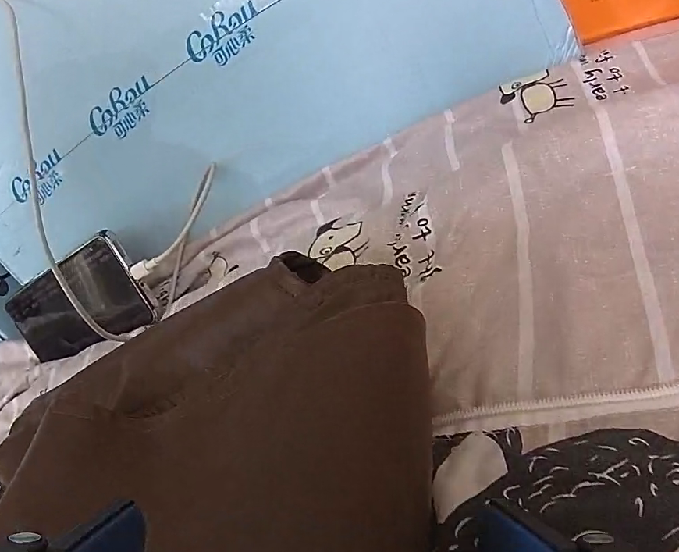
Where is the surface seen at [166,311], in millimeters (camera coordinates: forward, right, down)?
(380, -116, 22)

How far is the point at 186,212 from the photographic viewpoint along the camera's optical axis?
409 mm

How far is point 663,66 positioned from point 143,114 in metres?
0.335

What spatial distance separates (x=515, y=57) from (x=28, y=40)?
0.327 metres

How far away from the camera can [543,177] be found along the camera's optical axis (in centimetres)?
24.1

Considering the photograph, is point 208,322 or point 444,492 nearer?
point 444,492

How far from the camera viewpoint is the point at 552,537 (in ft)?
0.307

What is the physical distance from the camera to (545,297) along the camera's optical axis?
0.663ft

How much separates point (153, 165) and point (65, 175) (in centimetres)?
6.7

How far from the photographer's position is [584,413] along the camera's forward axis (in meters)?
0.158

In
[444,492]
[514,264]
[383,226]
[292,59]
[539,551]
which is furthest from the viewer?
[292,59]

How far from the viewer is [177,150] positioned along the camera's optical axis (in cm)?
38.6

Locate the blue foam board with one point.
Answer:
[248,28]

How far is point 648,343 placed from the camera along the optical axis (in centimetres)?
16.3

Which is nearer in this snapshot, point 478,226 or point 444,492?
point 444,492

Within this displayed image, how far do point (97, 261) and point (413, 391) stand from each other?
0.285 metres

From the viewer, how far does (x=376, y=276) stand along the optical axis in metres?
0.210

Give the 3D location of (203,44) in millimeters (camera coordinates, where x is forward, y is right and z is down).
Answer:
(352, -85, -153)
